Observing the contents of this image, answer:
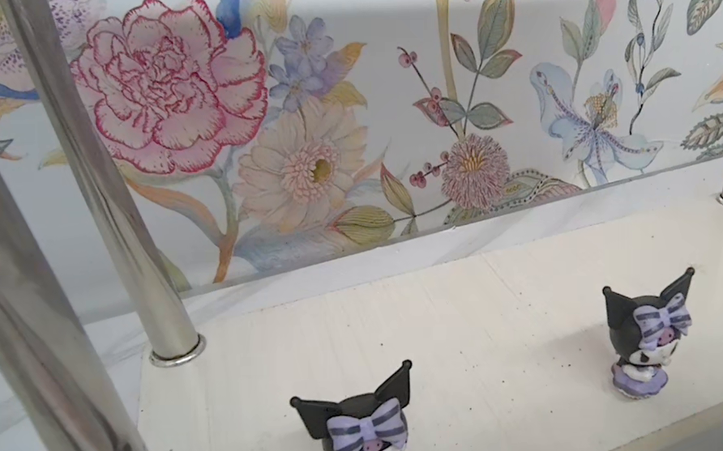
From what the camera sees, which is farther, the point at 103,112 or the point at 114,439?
the point at 103,112

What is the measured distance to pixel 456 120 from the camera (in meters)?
0.62

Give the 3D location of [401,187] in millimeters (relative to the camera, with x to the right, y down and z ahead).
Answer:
(49, -38, 626)

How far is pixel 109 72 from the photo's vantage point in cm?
52.3

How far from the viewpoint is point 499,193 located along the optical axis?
0.66 m

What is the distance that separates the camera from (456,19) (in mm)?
584

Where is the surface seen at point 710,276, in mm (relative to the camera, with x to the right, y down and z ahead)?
(251, 32, 349)

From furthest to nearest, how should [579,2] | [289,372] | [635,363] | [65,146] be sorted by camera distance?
[579,2] → [289,372] → [65,146] → [635,363]

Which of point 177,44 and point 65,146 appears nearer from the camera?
point 65,146

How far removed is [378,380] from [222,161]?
12.50 inches

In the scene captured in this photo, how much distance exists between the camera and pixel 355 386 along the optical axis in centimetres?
31.2

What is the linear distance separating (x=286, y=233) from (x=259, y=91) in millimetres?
132

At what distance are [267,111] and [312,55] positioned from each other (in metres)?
0.06

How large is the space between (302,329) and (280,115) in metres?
0.26

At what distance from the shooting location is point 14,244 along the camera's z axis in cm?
16.3

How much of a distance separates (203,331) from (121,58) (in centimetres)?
24.9

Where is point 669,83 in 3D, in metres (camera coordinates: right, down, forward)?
(0.409, -0.180, 0.683)

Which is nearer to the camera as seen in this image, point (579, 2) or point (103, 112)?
point (103, 112)

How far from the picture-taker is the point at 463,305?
0.36m

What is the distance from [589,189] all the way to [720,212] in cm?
27.2

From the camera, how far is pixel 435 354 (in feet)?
1.07

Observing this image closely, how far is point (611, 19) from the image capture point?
62.8 centimetres

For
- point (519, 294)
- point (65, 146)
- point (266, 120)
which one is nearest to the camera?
point (65, 146)
